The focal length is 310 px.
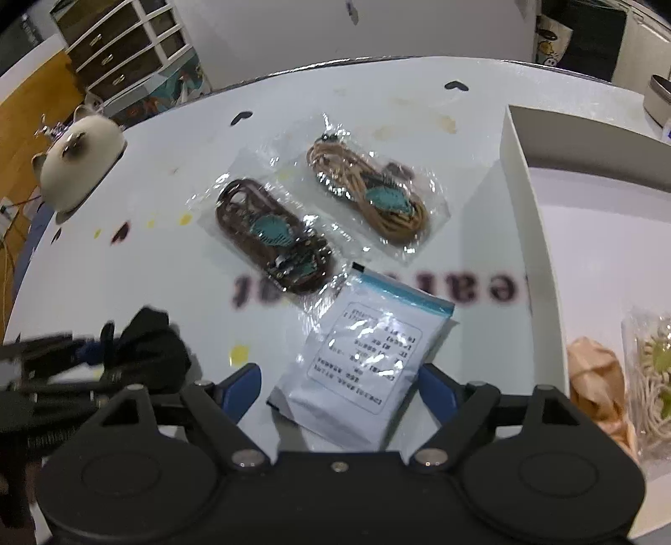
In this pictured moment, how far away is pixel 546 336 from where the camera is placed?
0.428 ft

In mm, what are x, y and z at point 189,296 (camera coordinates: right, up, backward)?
(-118, -4, -219)

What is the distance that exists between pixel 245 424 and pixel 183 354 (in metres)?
0.059

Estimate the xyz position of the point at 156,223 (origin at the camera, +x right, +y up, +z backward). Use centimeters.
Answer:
(-18.8, 6.9, -27.0)

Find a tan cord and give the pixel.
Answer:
[369, 193]

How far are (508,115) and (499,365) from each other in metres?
0.169

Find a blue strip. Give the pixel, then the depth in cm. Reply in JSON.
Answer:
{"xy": [405, 292], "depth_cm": 17.9}

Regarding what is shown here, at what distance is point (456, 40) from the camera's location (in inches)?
27.32

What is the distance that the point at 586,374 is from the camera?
0.106 metres

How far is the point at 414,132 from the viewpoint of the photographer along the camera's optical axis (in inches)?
9.97

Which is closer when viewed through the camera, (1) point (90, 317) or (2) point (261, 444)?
(2) point (261, 444)

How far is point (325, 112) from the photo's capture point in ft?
0.964

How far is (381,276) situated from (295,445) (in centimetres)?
11.1

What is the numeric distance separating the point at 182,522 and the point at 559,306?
14.6 cm

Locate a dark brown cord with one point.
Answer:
[273, 239]

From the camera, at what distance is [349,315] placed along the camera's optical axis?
0.589 feet

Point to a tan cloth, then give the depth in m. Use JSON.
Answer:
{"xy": [600, 386], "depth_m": 0.102}

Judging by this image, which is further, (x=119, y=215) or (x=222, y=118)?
(x=222, y=118)

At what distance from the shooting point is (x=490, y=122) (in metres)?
0.245

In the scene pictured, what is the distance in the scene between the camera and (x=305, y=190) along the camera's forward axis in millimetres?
242

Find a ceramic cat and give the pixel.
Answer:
(80, 164)

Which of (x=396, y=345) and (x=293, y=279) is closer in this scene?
(x=396, y=345)

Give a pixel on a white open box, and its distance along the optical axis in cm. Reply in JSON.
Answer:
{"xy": [520, 201], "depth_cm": 17.2}
